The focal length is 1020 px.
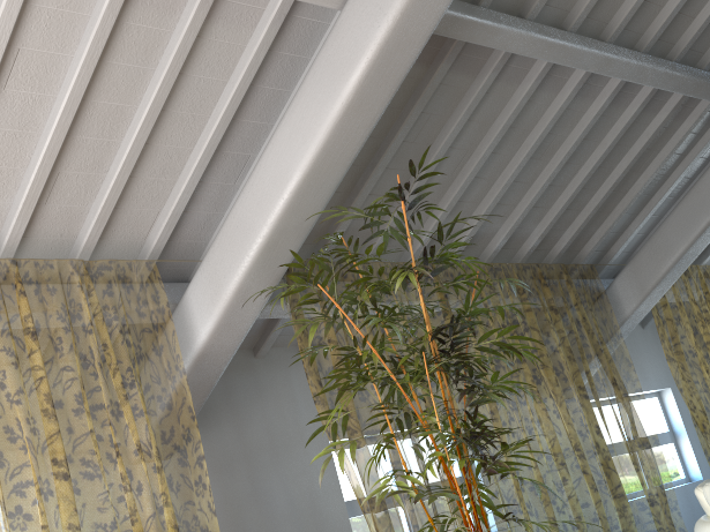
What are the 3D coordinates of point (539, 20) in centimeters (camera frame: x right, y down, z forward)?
(106, -142, 602)

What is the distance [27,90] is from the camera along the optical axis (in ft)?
14.2

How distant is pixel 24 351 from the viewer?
10475mm

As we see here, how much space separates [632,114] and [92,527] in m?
6.27

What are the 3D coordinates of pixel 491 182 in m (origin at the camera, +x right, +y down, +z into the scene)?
(0.91, -0.56, 6.99)

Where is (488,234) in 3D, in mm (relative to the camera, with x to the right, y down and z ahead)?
(963, -225, 7482)

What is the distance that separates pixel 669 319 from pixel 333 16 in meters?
15.1

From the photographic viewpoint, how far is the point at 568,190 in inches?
300

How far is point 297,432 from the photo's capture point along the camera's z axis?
679 cm

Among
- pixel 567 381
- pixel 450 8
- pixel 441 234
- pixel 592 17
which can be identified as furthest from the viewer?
pixel 567 381

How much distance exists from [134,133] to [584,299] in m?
8.63

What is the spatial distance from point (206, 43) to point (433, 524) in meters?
2.43

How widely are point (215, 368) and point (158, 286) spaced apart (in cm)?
501

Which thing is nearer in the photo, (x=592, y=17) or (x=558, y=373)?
(x=592, y=17)

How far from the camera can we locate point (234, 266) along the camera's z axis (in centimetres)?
516

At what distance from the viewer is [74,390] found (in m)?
10.3

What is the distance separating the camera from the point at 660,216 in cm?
892

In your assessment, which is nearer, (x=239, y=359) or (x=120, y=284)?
(x=239, y=359)

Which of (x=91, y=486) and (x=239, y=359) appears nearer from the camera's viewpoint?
(x=239, y=359)

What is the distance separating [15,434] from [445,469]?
678cm

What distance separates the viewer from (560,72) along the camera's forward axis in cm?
652

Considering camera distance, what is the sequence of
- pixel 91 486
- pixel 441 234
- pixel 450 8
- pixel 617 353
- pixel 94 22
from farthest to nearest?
pixel 617 353 > pixel 91 486 > pixel 450 8 > pixel 441 234 > pixel 94 22

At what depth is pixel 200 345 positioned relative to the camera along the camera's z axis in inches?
212
